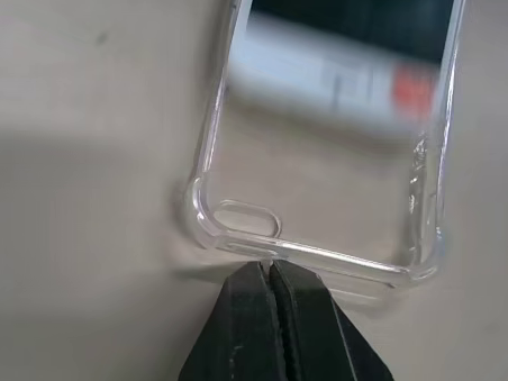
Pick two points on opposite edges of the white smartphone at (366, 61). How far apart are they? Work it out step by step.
Actual span ~ 5.7 cm
Opposite edges: (228, 61), (452, 61)
Span in the image = 452 - 228 = 224 px
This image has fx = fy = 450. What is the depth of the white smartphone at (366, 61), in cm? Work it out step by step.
Distance = focal length * actual span / span in the image = 450 * 5.7 / 224 = 11.5 cm
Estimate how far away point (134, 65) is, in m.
0.11
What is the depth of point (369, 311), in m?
0.11
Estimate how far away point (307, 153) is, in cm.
10.9
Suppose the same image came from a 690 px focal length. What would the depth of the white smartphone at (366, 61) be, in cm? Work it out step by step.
Distance = focal length * actual span / span in the image = 690 * 5.7 / 224 = 17.6 cm
